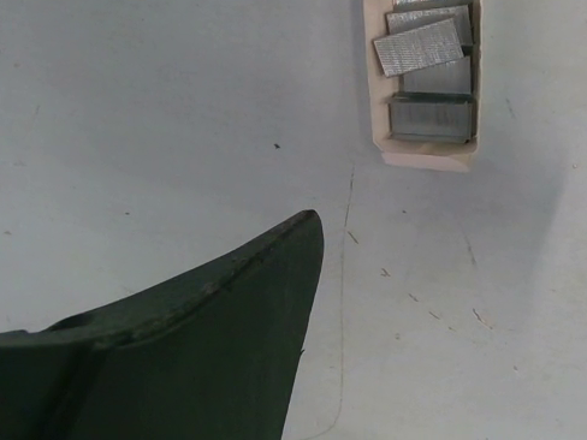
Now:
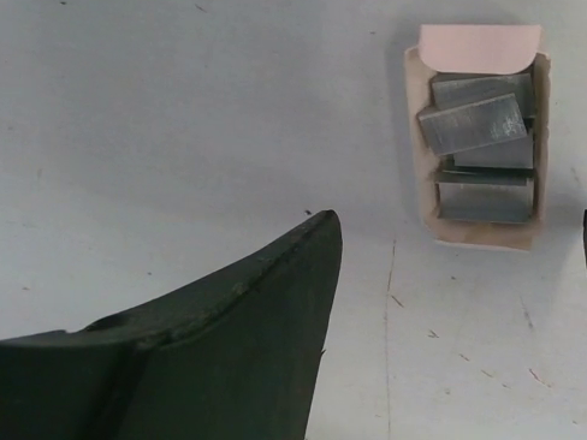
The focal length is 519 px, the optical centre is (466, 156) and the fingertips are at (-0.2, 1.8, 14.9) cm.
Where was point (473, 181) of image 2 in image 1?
[420, 103]
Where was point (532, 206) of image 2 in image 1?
[470, 128]
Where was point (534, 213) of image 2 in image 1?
[472, 135]
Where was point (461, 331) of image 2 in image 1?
[410, 268]
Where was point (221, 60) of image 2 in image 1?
out of view
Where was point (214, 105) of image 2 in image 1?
[201, 41]
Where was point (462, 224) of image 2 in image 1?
[410, 146]
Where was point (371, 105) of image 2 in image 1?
[336, 40]
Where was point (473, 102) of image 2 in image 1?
[419, 27]
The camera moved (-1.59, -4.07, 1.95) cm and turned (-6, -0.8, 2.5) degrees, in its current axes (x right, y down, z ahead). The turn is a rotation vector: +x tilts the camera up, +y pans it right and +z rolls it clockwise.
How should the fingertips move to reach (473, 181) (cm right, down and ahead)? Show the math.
In image 1: (420, 103)
Lens distortion: small
Without the rotation = (420, 103) rotated by (6, 0.8, -2.5) degrees = (423, 49)
Disparity in y = 49 − 181 = -132 px
Pixels from centre = 49 − 156 = -107 px
Depth = (focal length × move down − pixels from centre × move ahead) / disparity = (519 × (-4.07) − (-107) × 1.95) / (-132) = (-2112.33 − (-208.65)) / (-132) = -1903.68 / (-132) = 14.4 cm
Right of the camera = (x − centre x) × depth / focal length = (473 − 466) × 14.4 / 519 = 0.2 cm
Down from the camera = (y − centre y) × depth / focal length = (181 − 156) × 14.4 / 519 = 0.7 cm
From the fingertips = (right, down, depth) − fingertips = (0.2, 0.7, 14.4) − (-0.2, 1.8, 14.9) = (0.4, -1.1, -0.5) cm
Between the fingers? maybe
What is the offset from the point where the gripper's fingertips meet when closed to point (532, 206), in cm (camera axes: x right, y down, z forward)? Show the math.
In image 1: (470, 128)
Lens distortion: small
Without the rotation = (470, 128) rotated by (6, 0.8, -2.5) degrees = (475, 73)
Disparity in y = 73 − 206 = -133 px
Pixels from centre = 73 − 156 = -83 px
Depth = (focal length × move down − pixels from centre × move ahead) / disparity = (519 × (-4.07) − (-83) × 1.95) / (-133) = (-2112.33 − (-161.85)) / (-133) = -1950.48 / (-133) = 14.7 cm
Right of the camera = (x − centre x) × depth / focal length = (532 − 466) × 14.7 / 519 = 1.9 cm
Down from the camera = (y − centre y) × depth / focal length = (206 − 156) × 14.7 / 519 = 1.4 cm
From the fingertips = (right, down, depth) − fingertips = (1.9, 1.4, 14.7) − (-0.2, 1.8, 14.9) = (2.1, -0.4, -0.2) cm
Between the fingers? maybe
